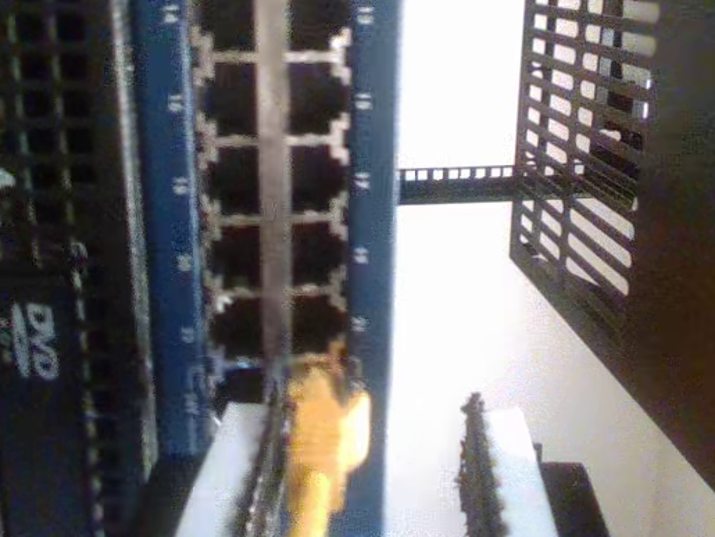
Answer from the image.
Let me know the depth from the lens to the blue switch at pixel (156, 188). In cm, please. 14.3
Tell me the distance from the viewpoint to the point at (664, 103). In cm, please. 36.6
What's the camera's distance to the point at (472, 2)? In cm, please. 167.4
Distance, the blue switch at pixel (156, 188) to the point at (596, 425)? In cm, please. 407.2
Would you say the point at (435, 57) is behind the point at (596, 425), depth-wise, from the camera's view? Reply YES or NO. NO.
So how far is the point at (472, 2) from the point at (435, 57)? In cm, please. 13.1
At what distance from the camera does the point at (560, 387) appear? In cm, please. 374.0
